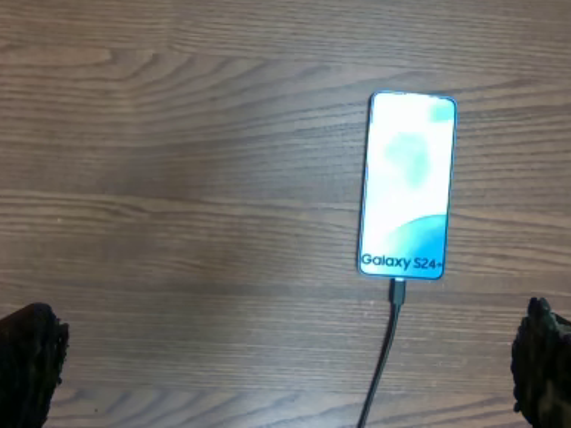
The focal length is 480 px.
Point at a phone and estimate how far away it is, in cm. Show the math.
Pixel: (410, 129)
Edges: (400, 278), (414, 93)
Size in pixels = sqrt((414 - 400)**2 + (278 - 93)**2) = 186 px
Real size ~ 15.8 cm
Distance = focal length * real size / size in pixels = 480 * 15.8 / 186 = 40.8 cm
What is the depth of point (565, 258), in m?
0.429
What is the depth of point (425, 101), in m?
0.414
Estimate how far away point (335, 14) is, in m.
0.420
